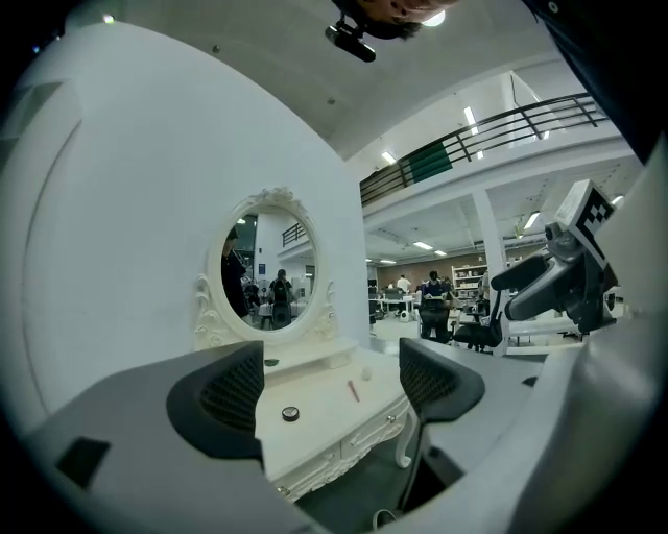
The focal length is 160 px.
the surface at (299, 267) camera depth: 82 cm
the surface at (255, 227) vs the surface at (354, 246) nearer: the surface at (255, 227)
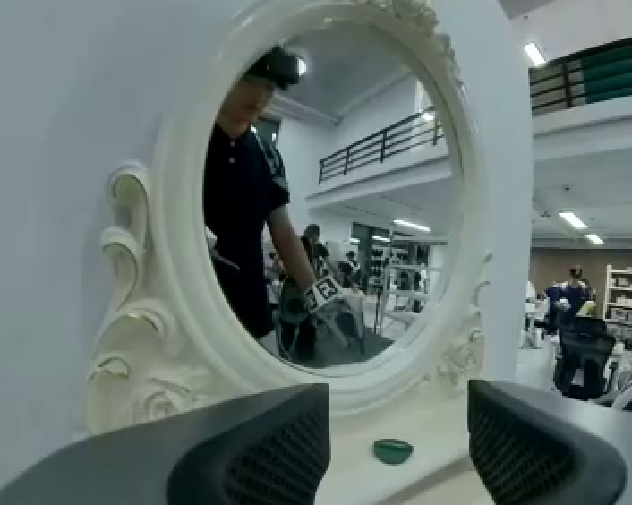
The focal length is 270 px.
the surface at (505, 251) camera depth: 58 cm
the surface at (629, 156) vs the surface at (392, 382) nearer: the surface at (392, 382)
